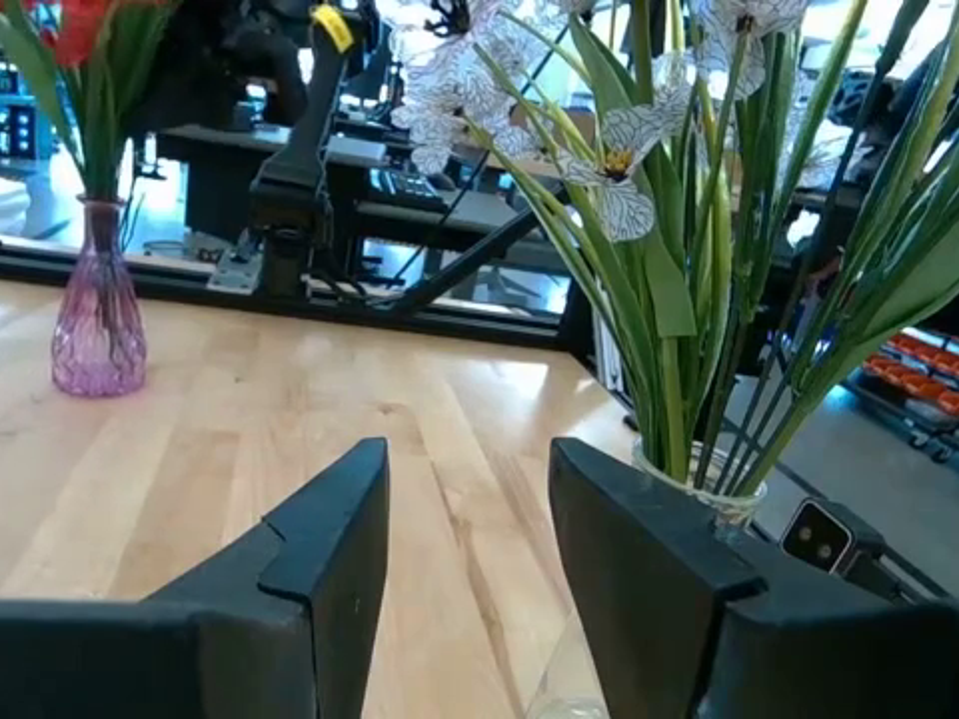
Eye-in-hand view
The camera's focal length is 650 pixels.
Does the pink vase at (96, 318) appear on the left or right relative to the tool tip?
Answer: Left
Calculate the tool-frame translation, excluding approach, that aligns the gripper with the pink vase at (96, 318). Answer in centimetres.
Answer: 24.7cm to the left, 7.5cm down
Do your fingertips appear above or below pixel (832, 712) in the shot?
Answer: Above
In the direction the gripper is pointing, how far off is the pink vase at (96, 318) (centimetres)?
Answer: 36.6cm
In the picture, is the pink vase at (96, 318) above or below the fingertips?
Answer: Above
